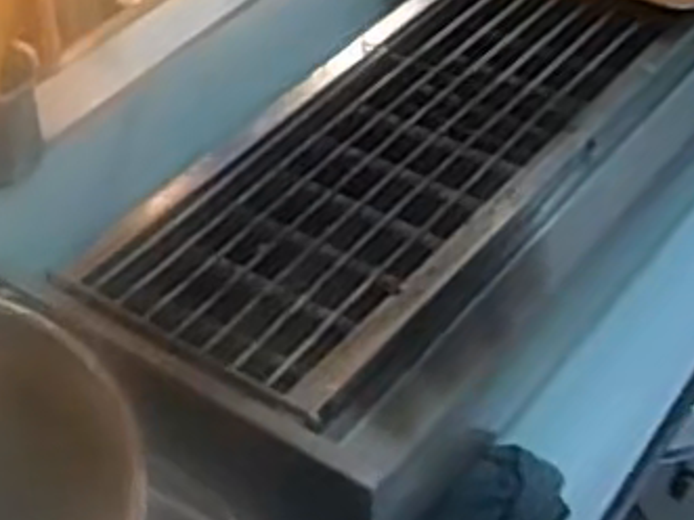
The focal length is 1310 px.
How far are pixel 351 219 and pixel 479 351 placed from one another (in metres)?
0.133

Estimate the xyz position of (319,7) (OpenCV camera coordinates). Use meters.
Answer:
(-0.025, -0.226, 1.174)

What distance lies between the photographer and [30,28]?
44.30 inches

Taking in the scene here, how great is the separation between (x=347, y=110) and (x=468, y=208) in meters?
0.149

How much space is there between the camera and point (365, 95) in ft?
3.493

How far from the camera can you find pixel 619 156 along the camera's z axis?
3.435 ft

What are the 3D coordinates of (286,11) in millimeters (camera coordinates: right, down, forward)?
(-54, -217, 1146)

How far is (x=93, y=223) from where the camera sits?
38.21 inches

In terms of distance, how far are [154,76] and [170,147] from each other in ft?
0.196

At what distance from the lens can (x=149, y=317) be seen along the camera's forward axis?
87.6 cm

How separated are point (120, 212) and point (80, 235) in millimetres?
47

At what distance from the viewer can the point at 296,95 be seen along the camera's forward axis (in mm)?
1071

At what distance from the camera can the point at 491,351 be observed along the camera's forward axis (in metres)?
0.950

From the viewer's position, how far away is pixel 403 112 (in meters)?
1.055

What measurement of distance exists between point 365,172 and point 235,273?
6.27 inches

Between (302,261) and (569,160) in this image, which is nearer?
(302,261)

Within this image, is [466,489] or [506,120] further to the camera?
[506,120]

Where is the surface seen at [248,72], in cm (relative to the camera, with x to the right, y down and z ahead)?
(-8.5, -16.0, 111.8)

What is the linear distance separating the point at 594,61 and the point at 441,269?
0.938 ft

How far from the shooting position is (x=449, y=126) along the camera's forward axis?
1041 millimetres
